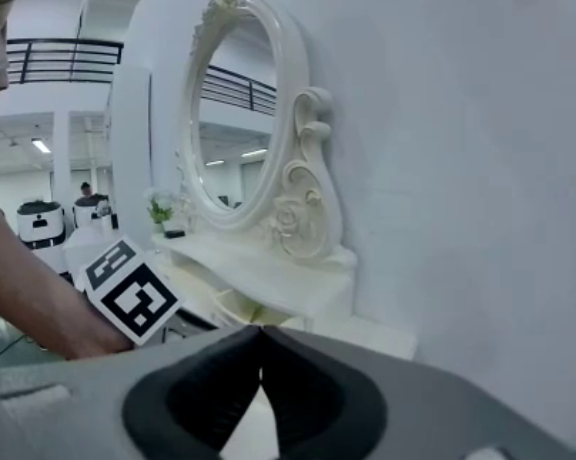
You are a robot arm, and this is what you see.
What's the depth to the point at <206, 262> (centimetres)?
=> 45.4
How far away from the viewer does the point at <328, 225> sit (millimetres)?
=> 377
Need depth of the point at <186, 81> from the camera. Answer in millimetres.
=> 622
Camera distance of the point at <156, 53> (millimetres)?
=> 1016
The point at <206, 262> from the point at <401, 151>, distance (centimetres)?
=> 43.5
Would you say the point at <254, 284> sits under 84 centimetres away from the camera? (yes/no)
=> yes
